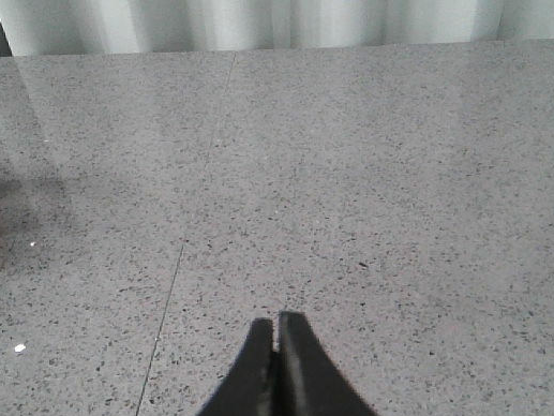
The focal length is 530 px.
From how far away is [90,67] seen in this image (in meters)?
0.61

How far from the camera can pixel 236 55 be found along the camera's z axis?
2.038ft

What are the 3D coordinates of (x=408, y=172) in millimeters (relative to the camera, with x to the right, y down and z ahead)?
(105, -29, 424)

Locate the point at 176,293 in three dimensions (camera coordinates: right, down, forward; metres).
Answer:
(-0.064, 0.054, 0.333)

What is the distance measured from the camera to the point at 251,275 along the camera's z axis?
1.124ft

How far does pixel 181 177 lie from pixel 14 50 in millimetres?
371

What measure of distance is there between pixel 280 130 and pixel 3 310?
0.27 meters

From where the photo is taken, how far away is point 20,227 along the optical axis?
0.39 meters

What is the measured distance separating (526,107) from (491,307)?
258 mm

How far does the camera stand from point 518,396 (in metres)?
0.27

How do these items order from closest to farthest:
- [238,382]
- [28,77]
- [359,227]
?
[238,382]
[359,227]
[28,77]

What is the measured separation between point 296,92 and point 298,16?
13.6 cm

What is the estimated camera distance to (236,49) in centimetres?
63.5

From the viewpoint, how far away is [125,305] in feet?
1.07

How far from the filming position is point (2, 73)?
23.94 inches

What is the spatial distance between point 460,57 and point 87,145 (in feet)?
1.32

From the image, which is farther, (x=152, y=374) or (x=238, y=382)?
(x=152, y=374)

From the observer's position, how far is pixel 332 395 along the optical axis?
81 mm

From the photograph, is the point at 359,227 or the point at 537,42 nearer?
the point at 359,227

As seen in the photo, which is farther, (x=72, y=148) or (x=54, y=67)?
(x=54, y=67)

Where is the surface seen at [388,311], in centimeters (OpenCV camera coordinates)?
(6.6, 6.1, 31.4)

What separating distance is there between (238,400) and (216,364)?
0.724 feet

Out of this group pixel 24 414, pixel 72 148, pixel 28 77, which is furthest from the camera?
pixel 28 77
